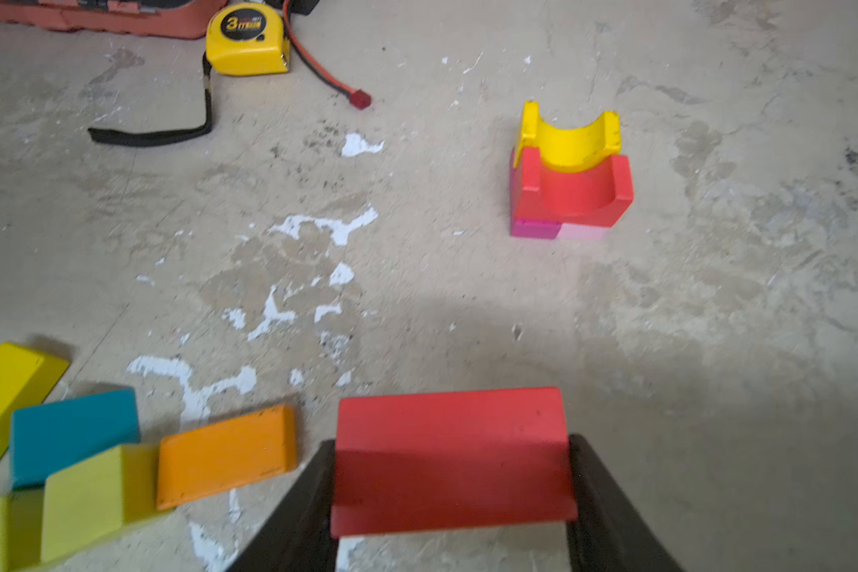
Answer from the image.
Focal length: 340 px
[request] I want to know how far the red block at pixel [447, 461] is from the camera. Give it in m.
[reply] The camera is 0.084 meters from the red block at pixel [447, 461].
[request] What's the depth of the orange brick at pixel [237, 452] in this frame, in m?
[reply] Maybe 0.158 meters.
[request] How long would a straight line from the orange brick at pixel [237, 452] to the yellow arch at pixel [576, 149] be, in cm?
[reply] 24.2 centimeters
